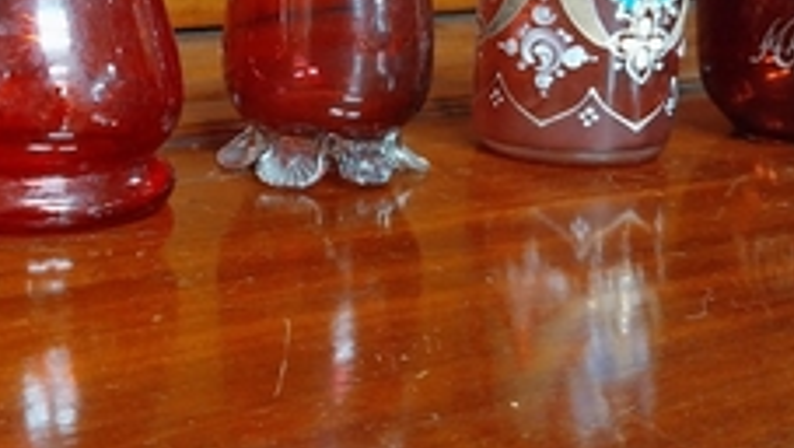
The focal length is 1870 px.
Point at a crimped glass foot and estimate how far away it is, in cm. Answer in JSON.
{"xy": [320, 159], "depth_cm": 52.7}
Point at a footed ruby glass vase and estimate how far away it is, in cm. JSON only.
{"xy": [33, 54], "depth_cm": 46.4}
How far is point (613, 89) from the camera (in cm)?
54.0
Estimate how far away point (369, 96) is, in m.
0.51
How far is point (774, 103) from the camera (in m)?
0.58
